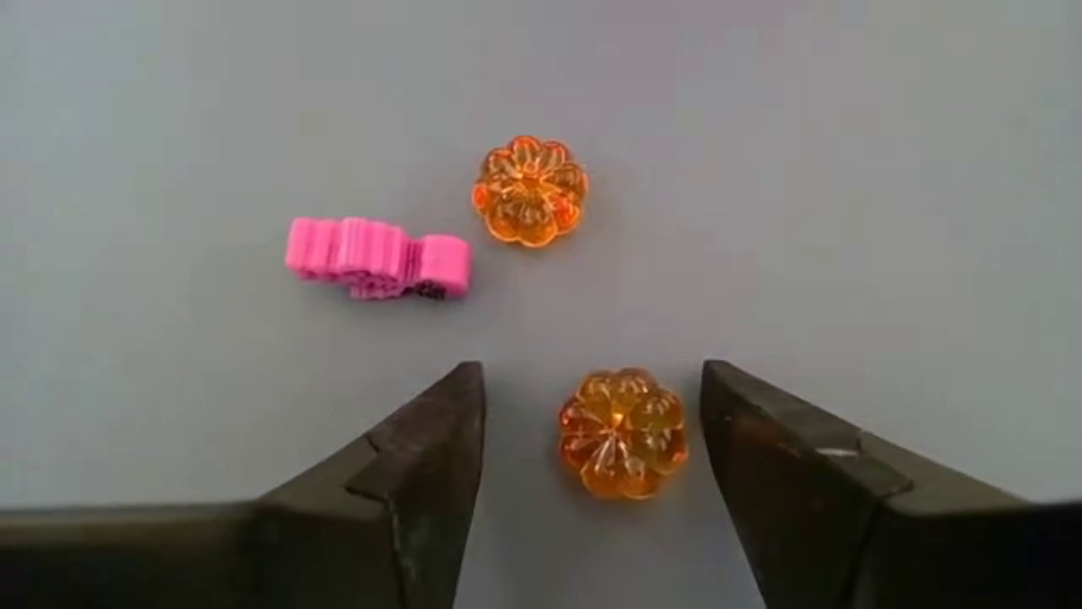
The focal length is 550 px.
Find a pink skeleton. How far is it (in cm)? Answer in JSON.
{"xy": [376, 256], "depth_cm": 10.4}
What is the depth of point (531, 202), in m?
0.11
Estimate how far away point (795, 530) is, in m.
0.07
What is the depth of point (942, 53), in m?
0.13
